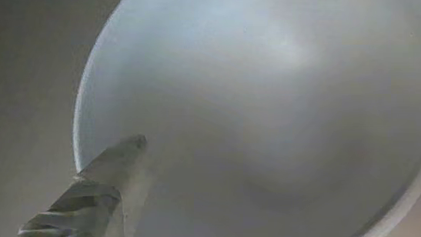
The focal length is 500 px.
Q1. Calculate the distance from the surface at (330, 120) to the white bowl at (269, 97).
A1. 2.5 centimeters

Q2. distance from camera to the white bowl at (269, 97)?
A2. 18.8 centimeters

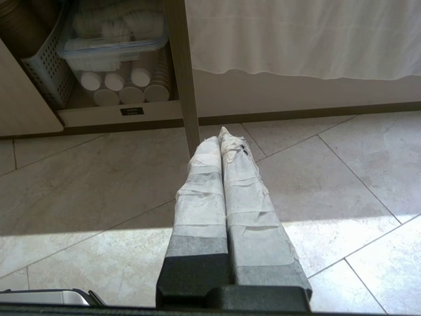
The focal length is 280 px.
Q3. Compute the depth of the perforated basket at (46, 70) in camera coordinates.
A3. 81.7 centimeters

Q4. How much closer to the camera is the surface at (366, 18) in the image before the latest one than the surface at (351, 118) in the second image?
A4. 80.3 centimeters

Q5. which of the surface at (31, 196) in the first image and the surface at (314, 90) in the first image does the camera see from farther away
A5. The surface at (31, 196) in the first image

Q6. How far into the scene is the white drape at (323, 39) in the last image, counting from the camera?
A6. 70.2 centimeters

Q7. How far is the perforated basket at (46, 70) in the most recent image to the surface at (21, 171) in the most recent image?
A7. 34.3 centimeters

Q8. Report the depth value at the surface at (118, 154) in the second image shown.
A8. 92.0 centimeters

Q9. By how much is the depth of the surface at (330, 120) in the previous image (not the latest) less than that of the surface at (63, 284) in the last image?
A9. 51.3 centimeters

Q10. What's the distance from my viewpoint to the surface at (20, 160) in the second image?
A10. 91.8 centimeters

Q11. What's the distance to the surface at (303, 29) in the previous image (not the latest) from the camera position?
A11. 18.4 centimeters

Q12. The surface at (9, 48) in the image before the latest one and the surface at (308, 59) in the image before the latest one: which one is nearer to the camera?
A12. The surface at (308, 59) in the image before the latest one

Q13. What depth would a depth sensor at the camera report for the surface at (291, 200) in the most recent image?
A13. 80.5 centimeters

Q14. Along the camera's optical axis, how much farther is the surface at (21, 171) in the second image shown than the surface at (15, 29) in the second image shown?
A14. 15.0 centimeters

